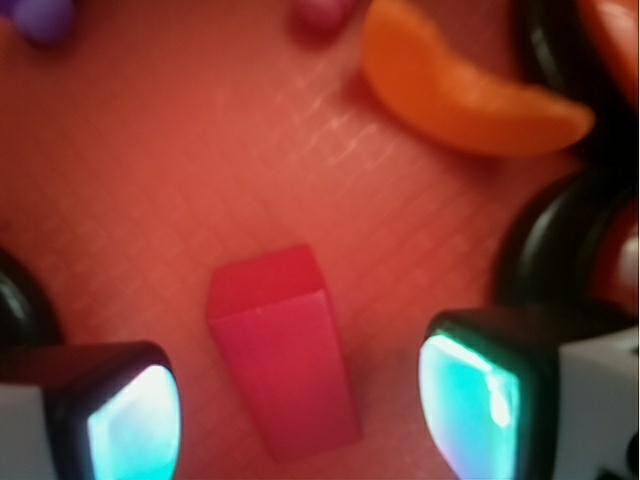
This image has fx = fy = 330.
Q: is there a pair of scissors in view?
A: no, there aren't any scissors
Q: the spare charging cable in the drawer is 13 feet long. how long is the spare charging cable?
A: the spare charging cable is 13 feet long.
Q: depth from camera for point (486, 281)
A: From the viewpoint of this photo, point (486, 281) is 10.4 centimeters away.
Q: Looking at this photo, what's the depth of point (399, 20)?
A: The distance from the camera to point (399, 20) is 7.5 centimeters.
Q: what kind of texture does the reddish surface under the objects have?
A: it has a fine, woven-looking grid texture.
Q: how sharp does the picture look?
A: it's pretty soft and blurry overall.
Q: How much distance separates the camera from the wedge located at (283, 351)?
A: The estimated depth of the wedge located at (283, 351) from the camera is 8.1 centimeters.
